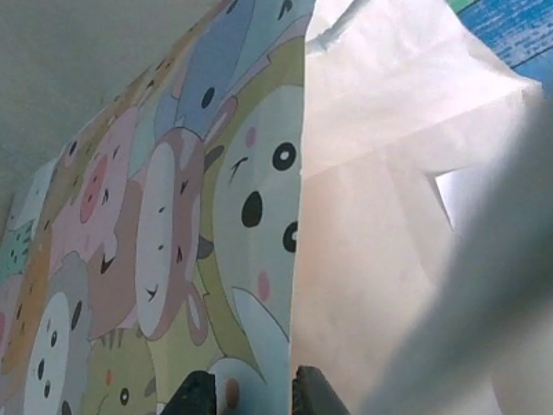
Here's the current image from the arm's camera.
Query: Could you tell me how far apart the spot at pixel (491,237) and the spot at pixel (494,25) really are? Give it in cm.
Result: approximately 41.6 cm
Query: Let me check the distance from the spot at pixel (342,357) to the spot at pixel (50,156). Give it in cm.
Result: approximately 23.4 cm
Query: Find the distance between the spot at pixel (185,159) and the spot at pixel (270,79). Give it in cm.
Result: approximately 3.4 cm
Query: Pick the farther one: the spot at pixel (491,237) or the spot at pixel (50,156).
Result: the spot at pixel (50,156)
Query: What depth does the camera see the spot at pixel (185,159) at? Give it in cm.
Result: approximately 13.5 cm
